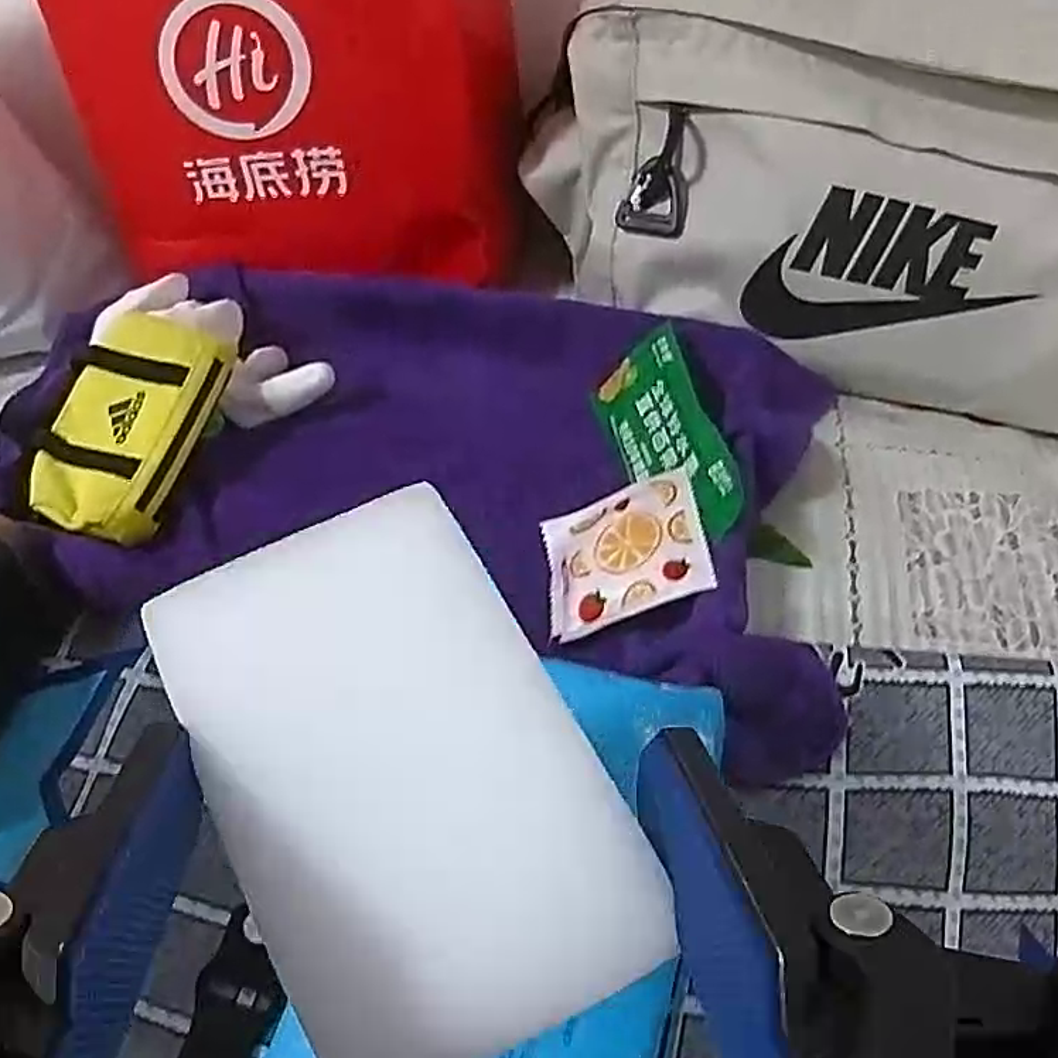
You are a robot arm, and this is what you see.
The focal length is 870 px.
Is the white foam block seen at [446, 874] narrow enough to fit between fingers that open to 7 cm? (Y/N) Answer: Y
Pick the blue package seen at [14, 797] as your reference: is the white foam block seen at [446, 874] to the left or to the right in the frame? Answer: right
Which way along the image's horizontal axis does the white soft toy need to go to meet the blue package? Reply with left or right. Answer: left
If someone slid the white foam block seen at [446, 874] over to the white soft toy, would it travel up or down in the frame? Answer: up
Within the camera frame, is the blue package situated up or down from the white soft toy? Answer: down
